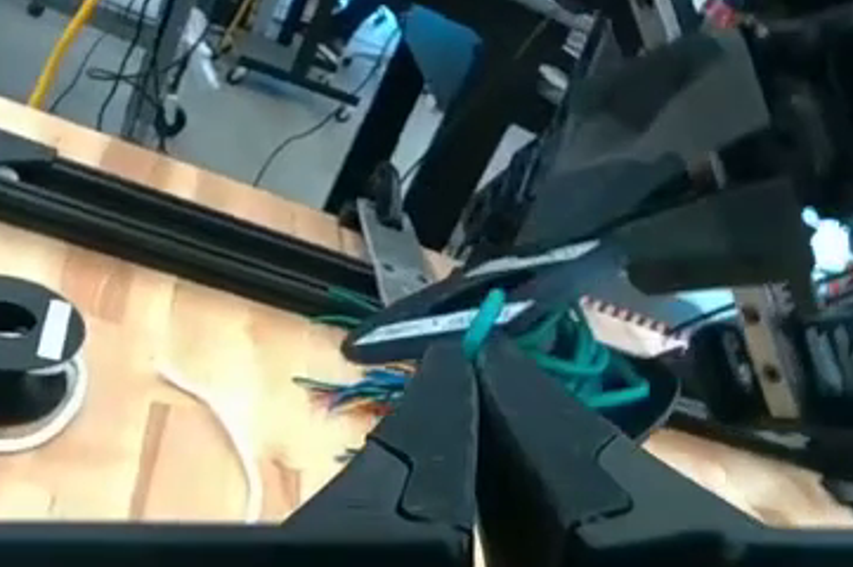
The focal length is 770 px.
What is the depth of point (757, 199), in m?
0.219
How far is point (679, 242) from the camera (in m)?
0.223
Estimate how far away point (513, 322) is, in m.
0.184
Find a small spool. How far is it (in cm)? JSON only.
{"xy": [3, 327], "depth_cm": 35.0}
